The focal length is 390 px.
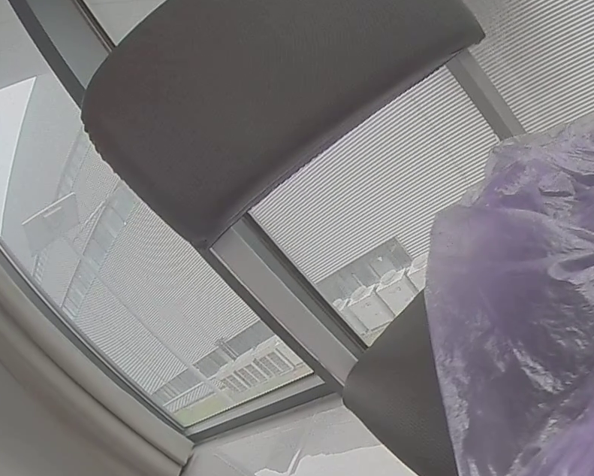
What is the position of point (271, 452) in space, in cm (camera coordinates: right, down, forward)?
(-13.0, 72.4, 126.6)

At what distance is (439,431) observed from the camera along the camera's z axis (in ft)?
0.641

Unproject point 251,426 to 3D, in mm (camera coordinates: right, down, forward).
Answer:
(-231, 765, 1565)

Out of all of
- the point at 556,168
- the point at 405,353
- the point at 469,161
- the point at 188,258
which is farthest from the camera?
the point at 188,258

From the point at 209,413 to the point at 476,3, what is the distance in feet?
6.357

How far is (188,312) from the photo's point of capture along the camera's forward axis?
1487 mm

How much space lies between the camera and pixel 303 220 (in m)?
1.088

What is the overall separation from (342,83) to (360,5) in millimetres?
94

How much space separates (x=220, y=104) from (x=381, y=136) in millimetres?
603

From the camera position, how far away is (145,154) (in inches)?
12.63

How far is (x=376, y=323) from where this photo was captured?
114.9 centimetres

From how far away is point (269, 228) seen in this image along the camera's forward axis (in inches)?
45.60

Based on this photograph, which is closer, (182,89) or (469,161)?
(182,89)

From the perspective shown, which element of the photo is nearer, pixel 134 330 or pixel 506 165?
pixel 506 165

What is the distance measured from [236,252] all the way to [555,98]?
0.685 metres

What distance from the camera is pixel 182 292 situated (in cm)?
143.9

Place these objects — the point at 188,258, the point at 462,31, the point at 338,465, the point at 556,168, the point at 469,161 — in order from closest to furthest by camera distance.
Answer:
the point at 556,168, the point at 462,31, the point at 469,161, the point at 338,465, the point at 188,258

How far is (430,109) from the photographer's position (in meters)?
0.790

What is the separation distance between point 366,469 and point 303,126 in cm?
82.1

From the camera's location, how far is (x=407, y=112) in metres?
0.818

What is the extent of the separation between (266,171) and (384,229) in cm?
68.3

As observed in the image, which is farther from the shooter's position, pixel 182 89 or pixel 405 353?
pixel 182 89

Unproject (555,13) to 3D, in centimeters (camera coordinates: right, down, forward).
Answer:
(43.0, -45.4, 58.7)
